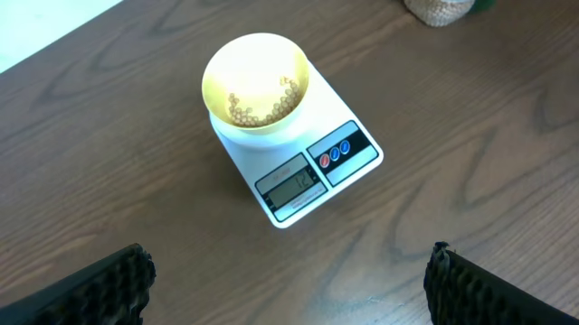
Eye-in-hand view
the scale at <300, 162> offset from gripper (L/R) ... 0.4 inches to the right
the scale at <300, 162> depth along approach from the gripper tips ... 9.4 inches
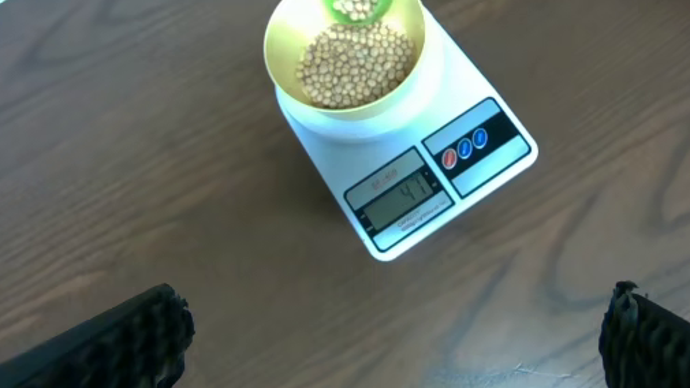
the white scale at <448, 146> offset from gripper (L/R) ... 1.5 inches to the right
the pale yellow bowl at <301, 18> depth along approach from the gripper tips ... 11.4 inches
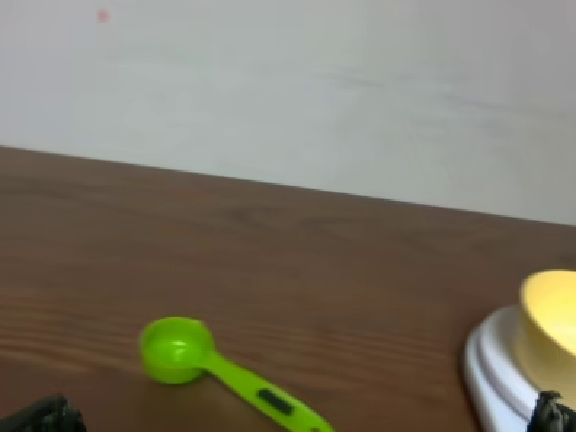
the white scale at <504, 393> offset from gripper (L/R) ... 5.0 inches to the right
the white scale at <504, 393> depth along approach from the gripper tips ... 6.6 inches
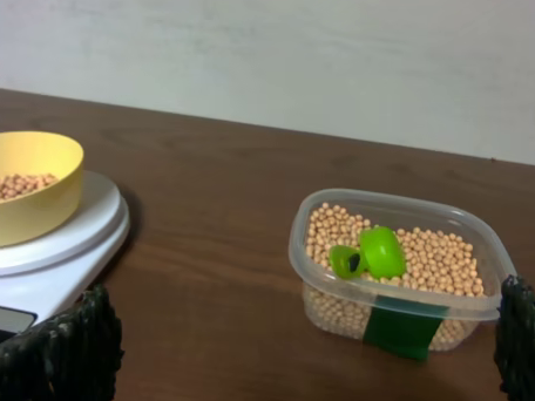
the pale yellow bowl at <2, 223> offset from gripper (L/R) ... 8.0 inches to the left
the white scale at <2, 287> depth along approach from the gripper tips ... 5.6 inches
